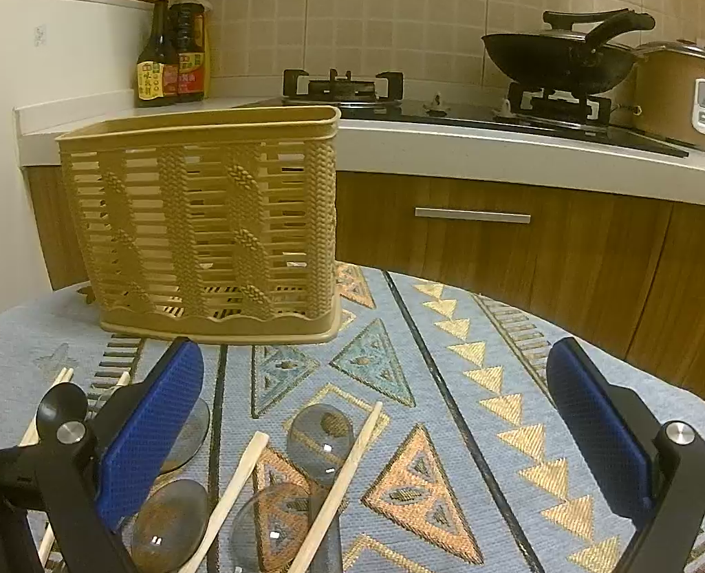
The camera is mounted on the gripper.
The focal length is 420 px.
> How much extra distance from the camera does the kitchen counter at (x=518, y=160) have compared with the point at (x=157, y=357), in mm? Use a full sentence.
Seen from the camera, the kitchen counter at (x=518, y=160) lies further off than the point at (x=157, y=357) by about 178 mm.
> the point at (x=311, y=366) vs the rice cooker at (x=684, y=95), which is further away
Use a full sentence.
When the point at (x=311, y=366) and the rice cooker at (x=684, y=95) are compared by camera distance, the farther is the rice cooker at (x=684, y=95).
> The black wok at (x=560, y=57) — depth, in mm? Use a full sentence.
Looking through the camera, the black wok at (x=560, y=57) is about 564 mm away.
> depth from camera for the point at (x=68, y=388)
I need it in mm. Use a full sentence.
The range from the camera to the point at (x=68, y=388) is 207 mm.
> Tell me how far into the scene the point at (x=264, y=386) sits, measured from the camera. I need it in mm. Use a full sentence.
The range from the camera to the point at (x=264, y=386) is 247 mm.
> I'm trying to figure out if the point at (x=273, y=75) or the point at (x=243, y=211) is closer to the camera. Which? Use a full sentence.
Looking at the point at (x=273, y=75) and the point at (x=243, y=211), what sits nearer the lens is the point at (x=243, y=211).
> Find the depth of the point at (x=421, y=551). I need it in mm. Use a full sentence.
In camera coordinates, the point at (x=421, y=551) has a depth of 156 mm.
> If you stretched a string from the rice cooker at (x=684, y=95) straight to the kitchen counter at (x=518, y=160), how long would it be, in mm? Use a full sentence.
The distance of the rice cooker at (x=684, y=95) from the kitchen counter at (x=518, y=160) is about 623 mm.
